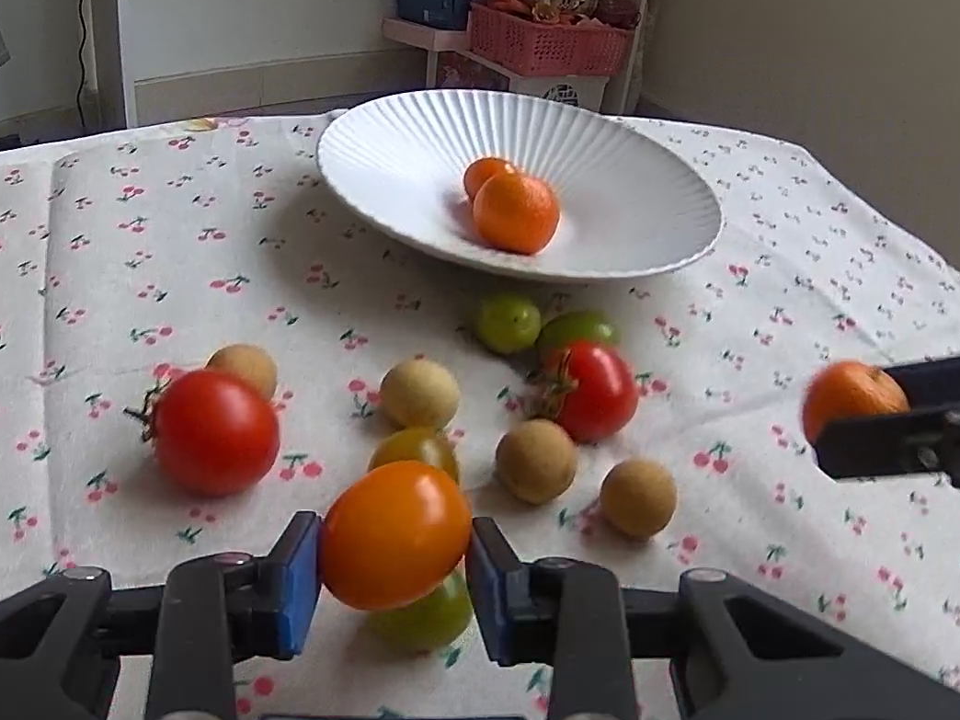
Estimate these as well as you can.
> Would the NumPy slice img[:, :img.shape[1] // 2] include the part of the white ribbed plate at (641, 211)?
no
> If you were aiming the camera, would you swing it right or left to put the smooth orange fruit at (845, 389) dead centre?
right
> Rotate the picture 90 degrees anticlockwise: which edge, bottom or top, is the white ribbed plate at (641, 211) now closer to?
top
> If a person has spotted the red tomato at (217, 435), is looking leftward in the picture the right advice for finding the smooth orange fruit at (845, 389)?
no
